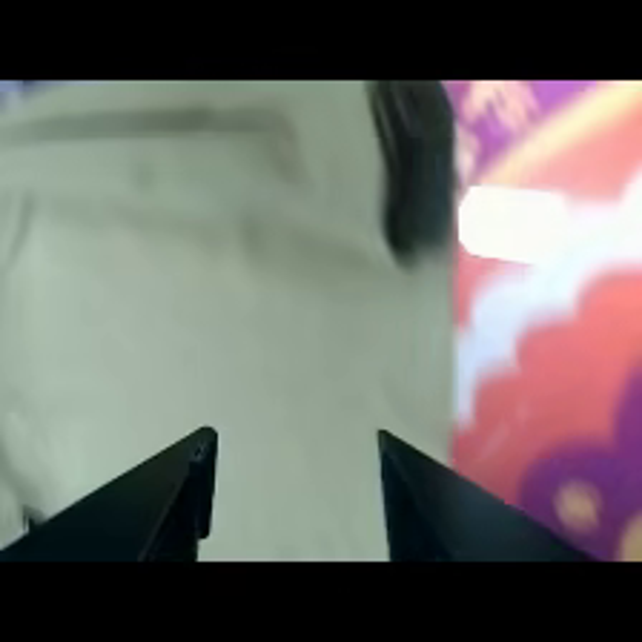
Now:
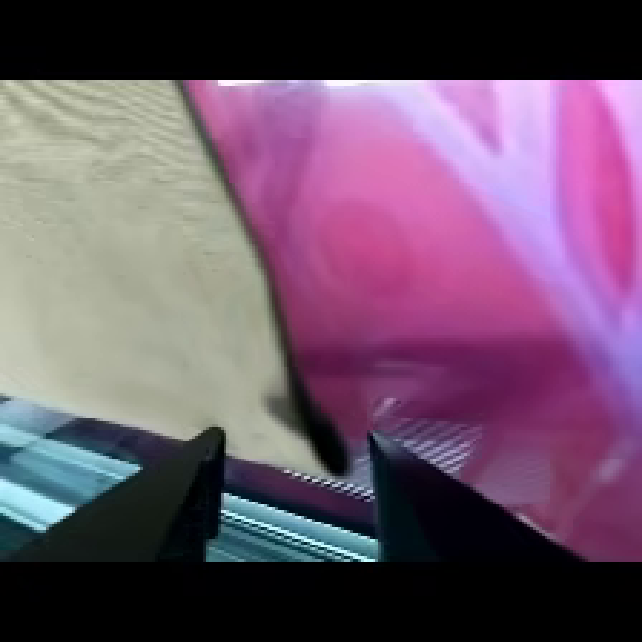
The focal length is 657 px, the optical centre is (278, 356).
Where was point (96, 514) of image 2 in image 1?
on the gripper
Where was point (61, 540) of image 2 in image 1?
on the gripper
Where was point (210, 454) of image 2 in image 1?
on the gripper
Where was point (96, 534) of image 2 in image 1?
on the gripper
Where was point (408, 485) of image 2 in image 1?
on the gripper
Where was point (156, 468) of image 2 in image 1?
on the gripper
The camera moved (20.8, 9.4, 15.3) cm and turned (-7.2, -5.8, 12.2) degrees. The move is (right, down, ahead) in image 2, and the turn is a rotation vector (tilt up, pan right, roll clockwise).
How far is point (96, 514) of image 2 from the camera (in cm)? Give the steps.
Match in image 1: it moves with the camera, so can't triangulate
Depth by eye ≈ 11.3 cm
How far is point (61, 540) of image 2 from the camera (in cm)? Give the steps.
Match in image 1: it moves with the camera, so can't triangulate
Depth by eye ≈ 10.4 cm
